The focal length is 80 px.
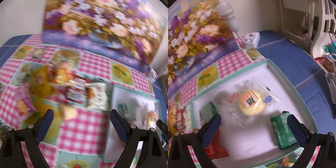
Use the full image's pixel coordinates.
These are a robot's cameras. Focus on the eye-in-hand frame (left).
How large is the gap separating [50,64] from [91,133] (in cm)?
26.7

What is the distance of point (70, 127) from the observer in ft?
0.594

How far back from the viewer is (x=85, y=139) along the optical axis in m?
0.169

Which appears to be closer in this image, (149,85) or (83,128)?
(83,128)

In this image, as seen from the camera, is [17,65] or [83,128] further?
[17,65]

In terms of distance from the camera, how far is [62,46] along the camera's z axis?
34.1 cm

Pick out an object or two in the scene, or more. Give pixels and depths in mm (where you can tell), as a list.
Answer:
- red-and-white packet (76, 91): 209 mm
- tray (155, 99)
- white packet (97, 95): 220 mm
- purple packet (23, 102): 154 mm
- flower painting (102, 25): 261 mm

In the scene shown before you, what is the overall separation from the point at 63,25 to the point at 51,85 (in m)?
0.281

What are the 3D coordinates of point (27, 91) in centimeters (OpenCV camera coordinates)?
(-15.4, 1.7, 17.8)

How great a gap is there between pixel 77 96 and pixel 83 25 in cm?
28.8

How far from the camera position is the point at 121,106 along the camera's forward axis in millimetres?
220

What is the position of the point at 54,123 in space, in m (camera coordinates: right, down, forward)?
(-0.075, 0.103, 0.177)

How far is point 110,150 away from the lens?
157 millimetres

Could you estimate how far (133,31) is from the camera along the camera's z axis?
0.242 metres

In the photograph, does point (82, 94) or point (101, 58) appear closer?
point (82, 94)

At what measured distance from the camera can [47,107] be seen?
196 mm

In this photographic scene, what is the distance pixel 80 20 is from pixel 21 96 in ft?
1.150

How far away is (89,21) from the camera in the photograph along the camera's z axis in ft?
0.837
